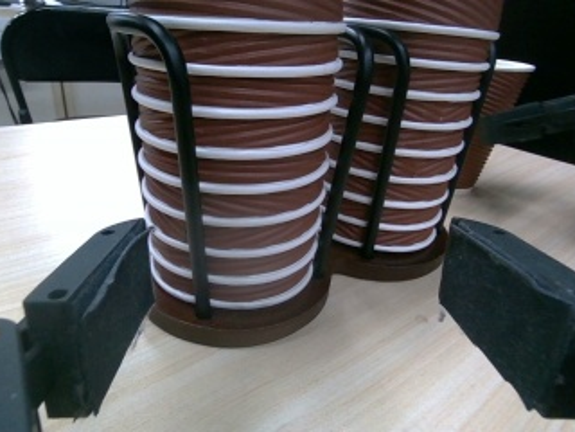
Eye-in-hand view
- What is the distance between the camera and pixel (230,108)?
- It's 5.3 inches away.
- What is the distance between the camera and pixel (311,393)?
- It's 6.2 inches away.
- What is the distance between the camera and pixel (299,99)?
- It's 5.6 inches away.
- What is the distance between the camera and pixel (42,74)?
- It's 35.6 inches away.
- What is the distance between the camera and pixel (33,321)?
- It's 2.5 inches away.
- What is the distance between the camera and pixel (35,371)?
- It's 2.4 inches away.
